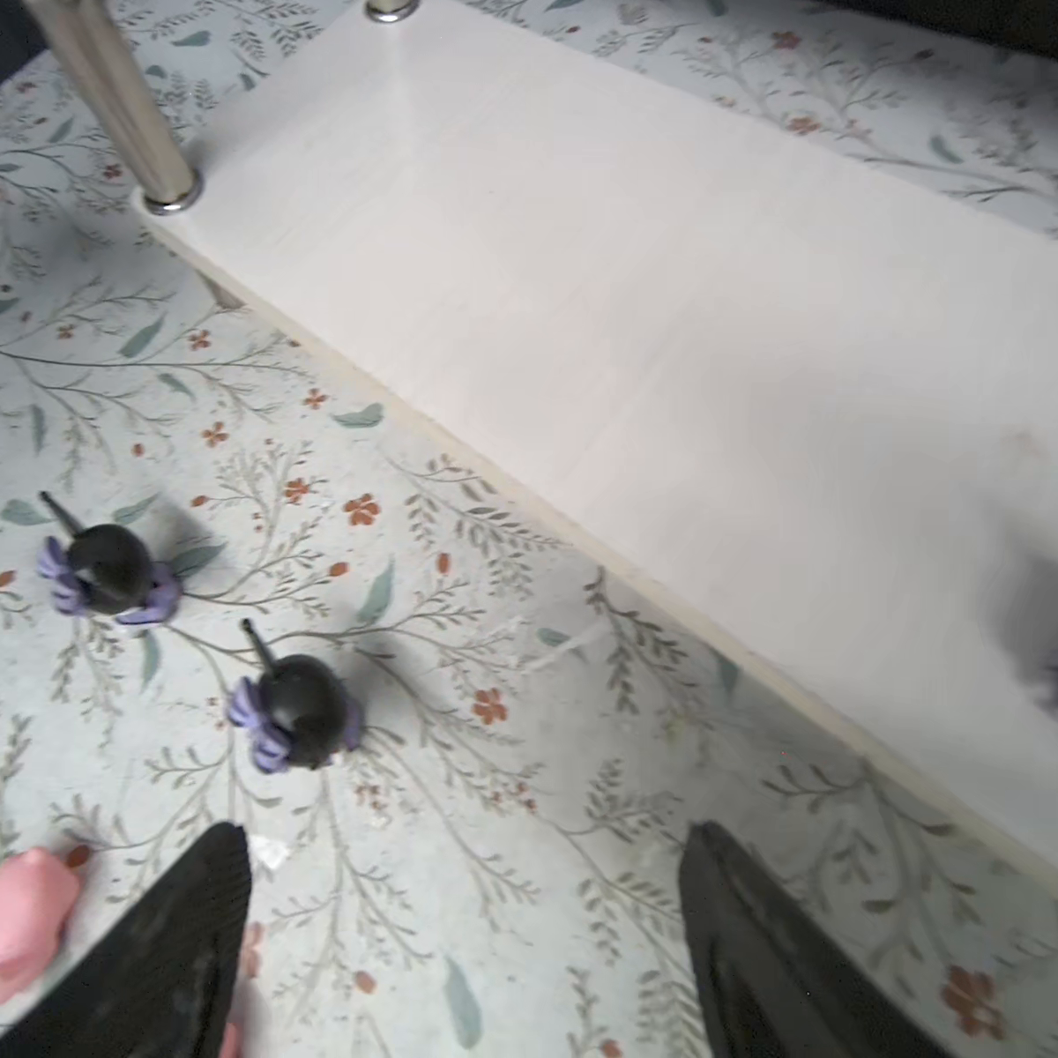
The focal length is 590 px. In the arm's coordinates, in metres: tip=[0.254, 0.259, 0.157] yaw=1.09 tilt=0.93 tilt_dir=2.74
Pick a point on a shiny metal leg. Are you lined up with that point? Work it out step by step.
Shiny metal leg: pixel (88, 46)
Spot straight below the gripper: (502, 839)
Gap right in the picture ≈ -0.143 m
Gap up in the picture ≈ 0.256 m
Picture right, in the arm's axes = (cos(yaw), sin(yaw)) = (cos(1.09), sin(1.09)) = (0.462, 0.887)
Picture up, in the arm's axes = (-sin(yaw), cos(yaw)) = (-0.887, 0.462)
Move = gap right × picture right + gap up × picture up = -0.143 × (0.462, 0.887) + 0.256 × (-0.887, 0.462) = (-0.293, -0.009) m
Target = tip + move = (0.254, 0.259) + (-0.293, -0.009) = (-0.039, 0.250) m
Distance to move = √((-0.293)² + (-0.009)²) = 0.293 m
Lined up (within 0.02 m)? 0.293 ≥ 0.02, so no
